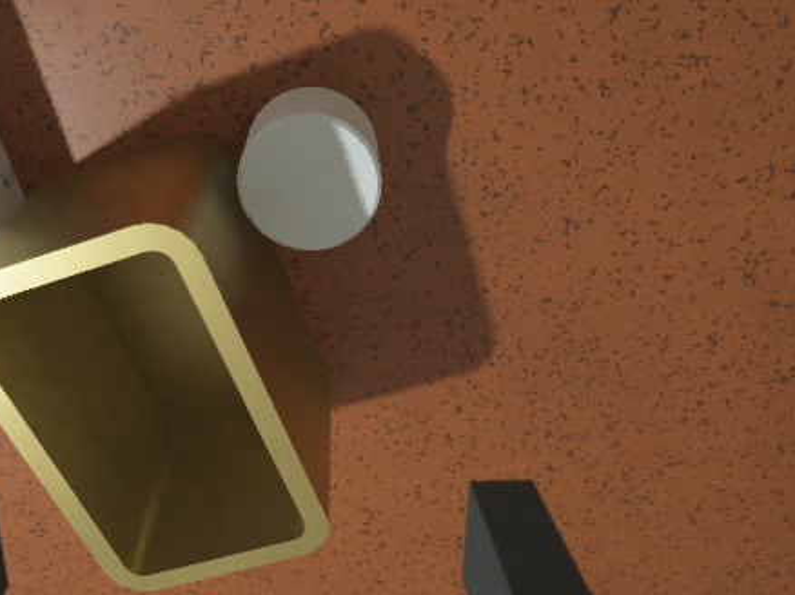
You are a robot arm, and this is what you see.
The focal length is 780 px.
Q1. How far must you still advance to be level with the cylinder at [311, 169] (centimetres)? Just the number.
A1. 14.1

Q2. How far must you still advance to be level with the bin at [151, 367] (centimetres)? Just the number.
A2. 19.0

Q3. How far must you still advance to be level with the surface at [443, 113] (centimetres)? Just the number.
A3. 17.0

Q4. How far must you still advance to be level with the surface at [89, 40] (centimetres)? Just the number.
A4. 17.1

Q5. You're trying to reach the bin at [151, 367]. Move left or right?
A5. left

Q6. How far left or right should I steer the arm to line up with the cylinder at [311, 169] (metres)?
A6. right: 0.013

